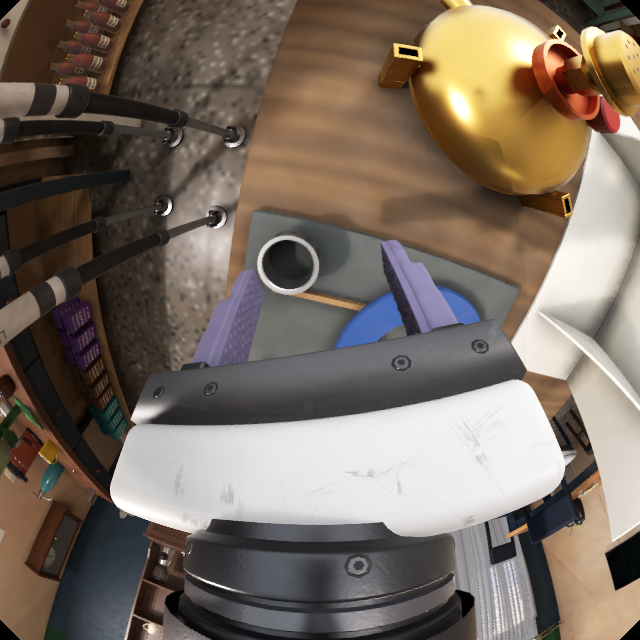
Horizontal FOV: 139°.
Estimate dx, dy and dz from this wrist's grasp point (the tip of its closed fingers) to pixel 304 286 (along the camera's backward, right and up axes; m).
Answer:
(-0.063, -0.012, -0.002)

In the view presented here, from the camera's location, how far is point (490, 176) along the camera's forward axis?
14.1cm

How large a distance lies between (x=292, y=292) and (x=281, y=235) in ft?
0.157

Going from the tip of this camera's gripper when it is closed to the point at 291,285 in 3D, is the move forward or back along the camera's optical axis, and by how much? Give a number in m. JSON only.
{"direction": "forward", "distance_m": 0.073}

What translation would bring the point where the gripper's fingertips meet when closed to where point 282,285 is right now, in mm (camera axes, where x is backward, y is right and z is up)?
(-71, -31, 0)

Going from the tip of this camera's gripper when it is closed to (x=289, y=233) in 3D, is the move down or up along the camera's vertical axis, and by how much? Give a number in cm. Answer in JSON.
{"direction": "up", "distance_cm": 3.9}

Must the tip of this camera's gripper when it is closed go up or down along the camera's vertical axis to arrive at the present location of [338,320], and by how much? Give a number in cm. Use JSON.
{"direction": "down", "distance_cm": 3.0}

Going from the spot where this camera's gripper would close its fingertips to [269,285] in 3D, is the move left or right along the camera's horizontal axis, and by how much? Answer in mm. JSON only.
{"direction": "left", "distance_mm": 41}

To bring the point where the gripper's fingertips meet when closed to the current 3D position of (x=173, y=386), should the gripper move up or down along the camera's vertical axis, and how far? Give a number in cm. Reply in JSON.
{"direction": "down", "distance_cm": 4.9}

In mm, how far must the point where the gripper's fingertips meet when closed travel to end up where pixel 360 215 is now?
95

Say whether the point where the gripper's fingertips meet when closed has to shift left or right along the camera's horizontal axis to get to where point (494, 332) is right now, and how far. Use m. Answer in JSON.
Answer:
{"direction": "right", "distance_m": 0.046}

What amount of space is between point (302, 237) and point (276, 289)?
0.048 meters

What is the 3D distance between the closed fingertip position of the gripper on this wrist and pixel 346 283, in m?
0.089

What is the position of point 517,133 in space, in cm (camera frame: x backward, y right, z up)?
(-10.3, 12.4, 11.8)

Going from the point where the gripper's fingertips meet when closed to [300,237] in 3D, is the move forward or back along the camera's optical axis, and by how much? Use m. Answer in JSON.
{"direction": "forward", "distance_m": 0.046}

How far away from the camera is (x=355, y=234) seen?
0.213m

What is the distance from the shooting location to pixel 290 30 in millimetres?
127

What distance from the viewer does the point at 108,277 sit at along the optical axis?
113.6cm

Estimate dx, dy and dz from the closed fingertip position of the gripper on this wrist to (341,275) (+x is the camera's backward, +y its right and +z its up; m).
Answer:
(-0.082, 0.020, 0.010)

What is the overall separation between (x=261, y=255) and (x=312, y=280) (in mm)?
45
